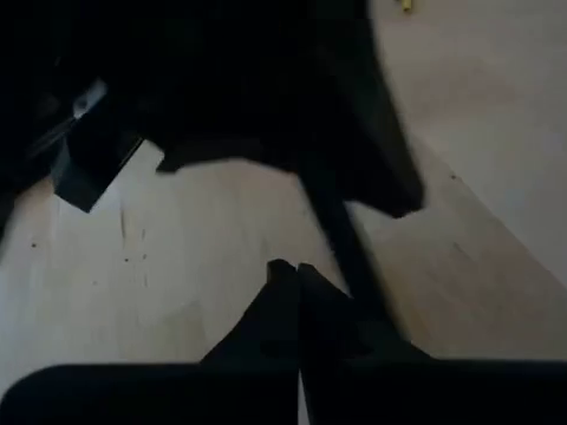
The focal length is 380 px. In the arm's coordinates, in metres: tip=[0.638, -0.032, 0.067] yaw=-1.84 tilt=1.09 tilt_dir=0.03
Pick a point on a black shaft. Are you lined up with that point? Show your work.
Black shaft: at (346, 241)
Going straight down, the gripper lands at: (356, 338)
Error right in the picture ≈ 0.017 m, ignoring height (the point only appears left of the landing spot because of the viewpoint)
Error up in the picture ≈ 0.007 m
Picture right, in the arm's axes = (cos(yaw), sin(yaw)) = (cos(-1.84), sin(-1.84)) = (-0.266, -0.964)
Picture up, in the arm's axes = (-sin(yaw), cos(yaw)) = (0.964, -0.266)
Move = error right * picture right + error up * picture up = 0.017 * (-0.266, -0.964) + 0.007 * (0.964, -0.266) = (0.002, -0.018) m
Target = tip + move = (0.638, -0.032) + (0.002, -0.018) = (0.640, -0.050) m
Distance to move = sqrt(0.002^2 + (-0.018)^2) = 0.018 m
Lined up (within 0.02 m)? 0.018 < 0.02, so yes
